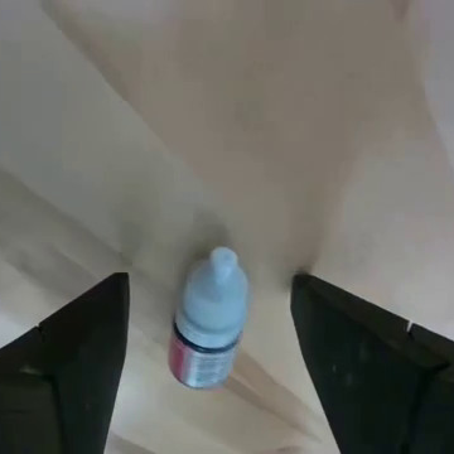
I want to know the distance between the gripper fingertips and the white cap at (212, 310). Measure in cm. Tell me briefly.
Measured from the fingertips, the white cap at (212, 310) is 0.7 cm away.
